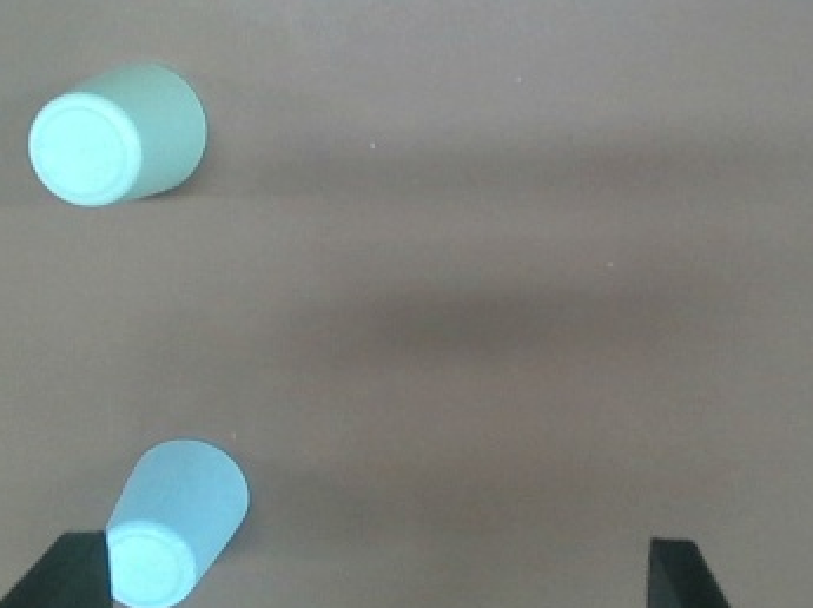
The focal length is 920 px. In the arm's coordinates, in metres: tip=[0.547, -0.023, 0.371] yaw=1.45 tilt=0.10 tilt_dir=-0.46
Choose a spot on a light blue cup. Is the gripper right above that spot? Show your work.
Light blue cup: at (175, 524)
Where the gripper would land: (444, 196)
Error right in the picture ≈ -0.149 m
Error up in the picture ≈ -0.171 m
Picture right, in the arm's axes = (cos(yaw), sin(yaw)) = (cos(1.45), sin(1.45)) = (0.121, 0.993)
Picture up, in the arm's axes = (-sin(yaw), cos(yaw)) = (-0.993, 0.121)
Move = error right × picture right + error up × picture up = -0.149 × (0.121, 0.993) + (-0.171) × (-0.993, 0.121) = (0.152, -0.169) m
Target = tip + move = (0.547, -0.023) + (0.152, -0.169) = (0.699, -0.192) m
Distance to move = √(0.152² + (-0.169)²) = 0.227 m
Lined up (within 0.02 m)? 0.227 ≥ 0.02, so no
